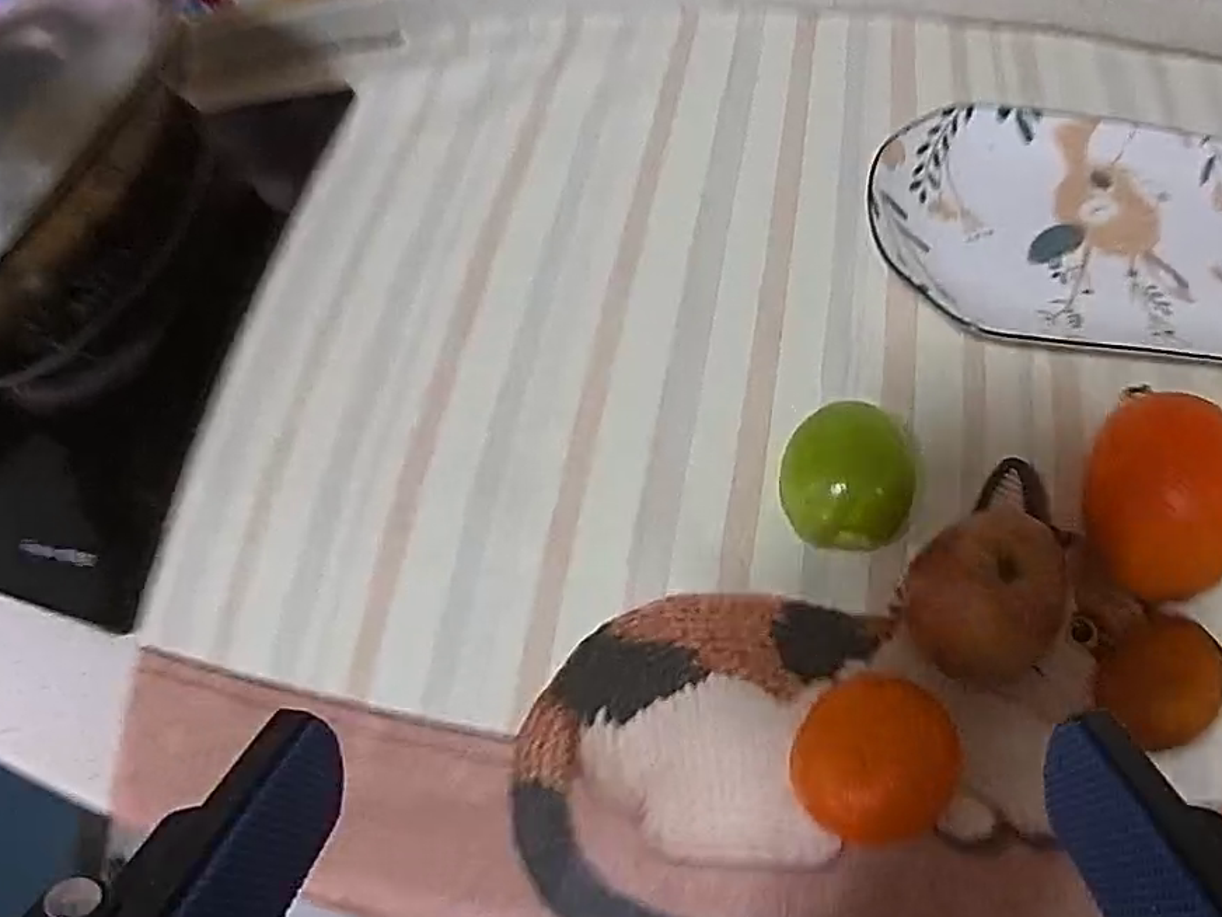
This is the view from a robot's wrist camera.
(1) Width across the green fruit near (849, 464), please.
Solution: approx. 5.3 centimetres
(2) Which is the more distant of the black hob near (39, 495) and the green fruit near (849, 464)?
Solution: the black hob
